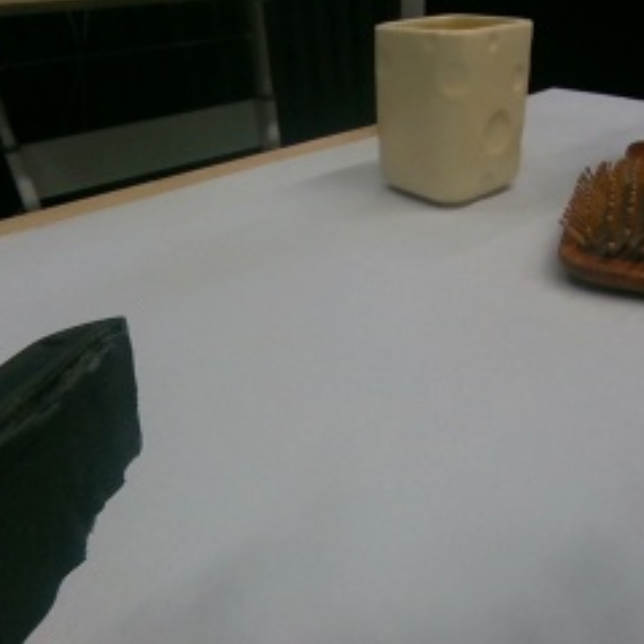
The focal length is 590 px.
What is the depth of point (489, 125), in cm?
38.1
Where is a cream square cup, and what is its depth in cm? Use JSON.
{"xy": [454, 57], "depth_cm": 34.9}
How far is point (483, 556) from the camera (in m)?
0.173
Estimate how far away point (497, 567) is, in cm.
16.9
